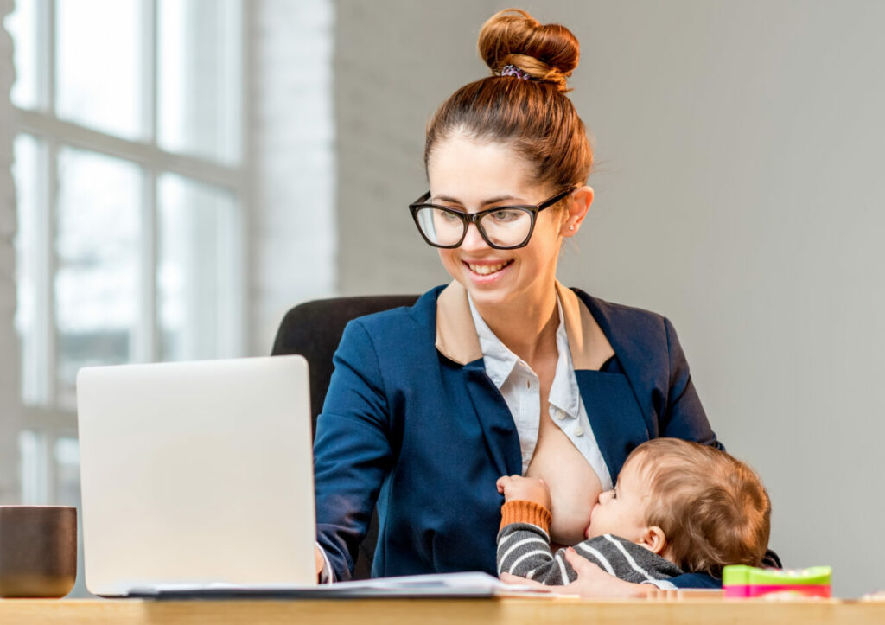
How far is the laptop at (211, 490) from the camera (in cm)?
216.2
